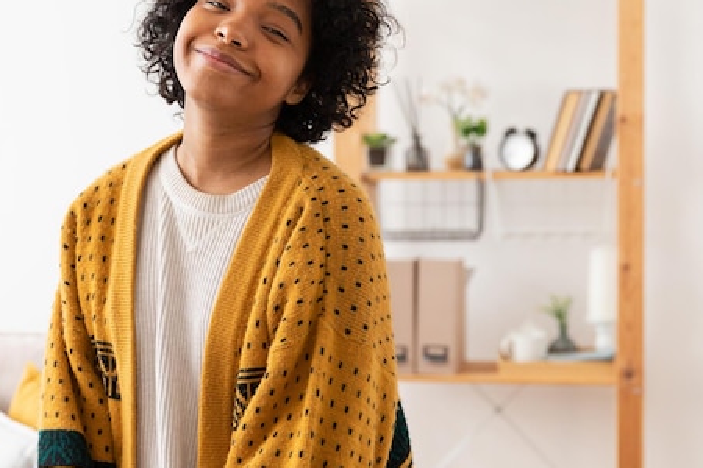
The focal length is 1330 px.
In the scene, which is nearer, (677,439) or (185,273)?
(185,273)

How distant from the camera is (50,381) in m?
1.56

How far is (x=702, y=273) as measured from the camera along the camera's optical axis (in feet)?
10.8

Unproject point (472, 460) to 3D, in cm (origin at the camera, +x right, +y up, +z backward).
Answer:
(31, -58, -343)

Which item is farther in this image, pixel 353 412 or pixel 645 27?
pixel 645 27

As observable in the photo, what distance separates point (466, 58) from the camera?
338cm

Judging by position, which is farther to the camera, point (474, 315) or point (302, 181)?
point (474, 315)

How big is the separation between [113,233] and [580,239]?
2002 millimetres

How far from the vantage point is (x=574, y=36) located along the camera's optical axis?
3356mm

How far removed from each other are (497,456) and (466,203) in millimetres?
650

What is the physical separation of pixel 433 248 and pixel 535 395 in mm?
452

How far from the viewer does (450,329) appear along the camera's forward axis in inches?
122

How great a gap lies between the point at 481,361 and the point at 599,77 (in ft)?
2.54

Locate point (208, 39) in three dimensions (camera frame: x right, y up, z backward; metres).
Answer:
(-0.16, 0.22, -1.48)

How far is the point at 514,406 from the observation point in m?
3.41

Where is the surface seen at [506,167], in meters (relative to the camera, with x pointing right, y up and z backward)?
(0.37, 0.16, -3.22)

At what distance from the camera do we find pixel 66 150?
11.7ft

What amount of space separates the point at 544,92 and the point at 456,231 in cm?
41

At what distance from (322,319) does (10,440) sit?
1.25m

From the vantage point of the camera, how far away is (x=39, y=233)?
357 cm

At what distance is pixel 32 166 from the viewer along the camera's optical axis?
140 inches
